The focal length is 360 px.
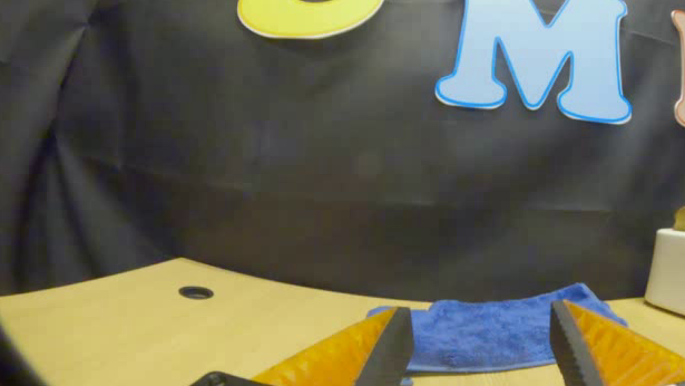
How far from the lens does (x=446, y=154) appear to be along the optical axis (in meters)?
0.56

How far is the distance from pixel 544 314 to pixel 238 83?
0.69 meters

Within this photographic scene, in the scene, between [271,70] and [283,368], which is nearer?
[283,368]

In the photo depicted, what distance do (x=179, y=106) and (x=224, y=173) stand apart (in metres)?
0.19

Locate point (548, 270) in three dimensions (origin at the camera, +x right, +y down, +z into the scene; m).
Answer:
(0.351, 0.170, 0.536)

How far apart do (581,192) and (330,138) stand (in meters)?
0.46

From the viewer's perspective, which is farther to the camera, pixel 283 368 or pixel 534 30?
pixel 534 30

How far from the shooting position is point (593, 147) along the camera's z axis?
1.641ft

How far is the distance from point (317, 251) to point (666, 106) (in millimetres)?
764

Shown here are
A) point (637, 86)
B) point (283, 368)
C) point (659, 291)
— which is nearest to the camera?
point (283, 368)

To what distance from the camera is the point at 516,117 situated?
0.53m

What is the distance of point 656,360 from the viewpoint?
64mm

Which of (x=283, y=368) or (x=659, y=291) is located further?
(x=659, y=291)

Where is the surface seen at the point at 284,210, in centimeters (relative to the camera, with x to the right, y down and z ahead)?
(-10.7, 3.6, 63.6)

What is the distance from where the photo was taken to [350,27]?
1.907 ft

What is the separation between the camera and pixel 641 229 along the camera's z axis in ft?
1.59

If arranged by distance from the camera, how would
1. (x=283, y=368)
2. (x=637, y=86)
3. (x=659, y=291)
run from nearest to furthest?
1. (x=283, y=368)
2. (x=659, y=291)
3. (x=637, y=86)

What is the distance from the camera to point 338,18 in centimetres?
58.5

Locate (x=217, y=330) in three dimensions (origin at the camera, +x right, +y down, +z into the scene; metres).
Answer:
(-0.198, 0.220, 0.452)

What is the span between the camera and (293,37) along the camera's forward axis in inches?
23.76

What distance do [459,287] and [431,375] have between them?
24.9 cm

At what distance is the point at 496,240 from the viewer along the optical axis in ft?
1.82

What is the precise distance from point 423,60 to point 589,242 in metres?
0.48
